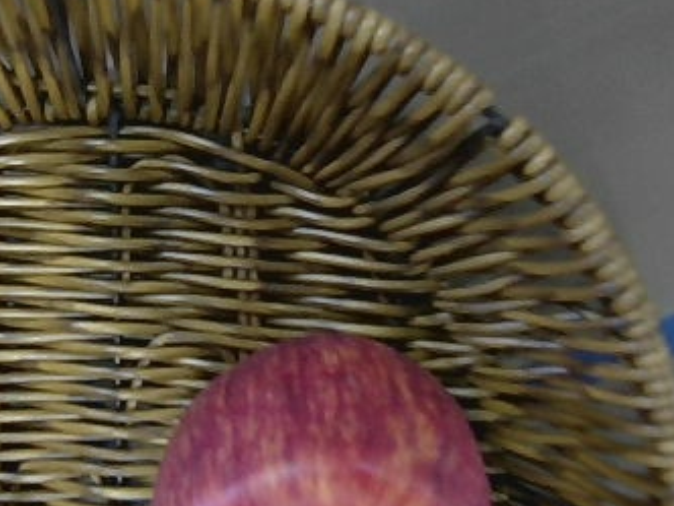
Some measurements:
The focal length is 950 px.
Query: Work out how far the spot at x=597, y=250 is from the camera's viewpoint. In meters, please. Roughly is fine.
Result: About 0.19 metres from the camera.
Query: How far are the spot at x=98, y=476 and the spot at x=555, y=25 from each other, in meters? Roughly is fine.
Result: Around 0.16 metres, point to point.
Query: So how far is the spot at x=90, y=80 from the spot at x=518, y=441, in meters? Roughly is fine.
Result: Just about 0.13 metres.
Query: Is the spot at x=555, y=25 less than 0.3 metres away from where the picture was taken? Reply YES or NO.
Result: YES
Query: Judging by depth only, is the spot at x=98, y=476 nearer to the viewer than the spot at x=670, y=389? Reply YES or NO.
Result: NO
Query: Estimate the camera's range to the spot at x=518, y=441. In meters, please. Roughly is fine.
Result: The depth is 0.23 metres.
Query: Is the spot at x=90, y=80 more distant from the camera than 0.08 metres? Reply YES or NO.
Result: YES
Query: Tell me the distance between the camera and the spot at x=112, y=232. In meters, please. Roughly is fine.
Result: Looks like 0.23 metres.
